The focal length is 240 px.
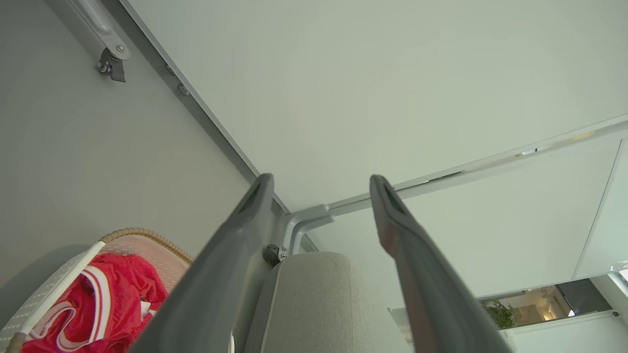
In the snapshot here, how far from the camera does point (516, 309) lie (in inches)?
148.92

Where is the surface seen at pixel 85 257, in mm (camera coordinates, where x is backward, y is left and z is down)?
(-273, 273, 105)

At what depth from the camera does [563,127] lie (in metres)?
0.678

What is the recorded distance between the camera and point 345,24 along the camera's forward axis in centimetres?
55.6

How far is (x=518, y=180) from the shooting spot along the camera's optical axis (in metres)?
0.809

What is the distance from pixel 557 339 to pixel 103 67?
4.906 m

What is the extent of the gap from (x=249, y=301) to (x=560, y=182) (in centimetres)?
110.9

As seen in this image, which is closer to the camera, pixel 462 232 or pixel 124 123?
pixel 124 123

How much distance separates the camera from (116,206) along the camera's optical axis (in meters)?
0.475

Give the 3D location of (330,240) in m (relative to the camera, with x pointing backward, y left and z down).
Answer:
(-1.075, -0.076, 0.319)

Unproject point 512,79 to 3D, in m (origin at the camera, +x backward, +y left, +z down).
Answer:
(-0.605, -0.515, -0.234)

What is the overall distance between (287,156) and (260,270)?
1.314 ft

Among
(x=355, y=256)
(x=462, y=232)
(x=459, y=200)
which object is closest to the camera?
(x=459, y=200)

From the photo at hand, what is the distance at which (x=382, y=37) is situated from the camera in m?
0.568

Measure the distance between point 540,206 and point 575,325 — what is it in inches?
142.77

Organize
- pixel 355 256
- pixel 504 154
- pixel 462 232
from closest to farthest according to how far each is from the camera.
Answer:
pixel 504 154, pixel 462 232, pixel 355 256

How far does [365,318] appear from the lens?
1.950ft

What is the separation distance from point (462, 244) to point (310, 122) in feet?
2.882

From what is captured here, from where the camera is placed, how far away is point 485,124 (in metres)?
0.693

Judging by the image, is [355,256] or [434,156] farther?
[355,256]

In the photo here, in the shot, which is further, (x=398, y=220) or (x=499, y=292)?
(x=499, y=292)

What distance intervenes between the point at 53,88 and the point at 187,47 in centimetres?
29.2

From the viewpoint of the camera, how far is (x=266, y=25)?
1.852 ft
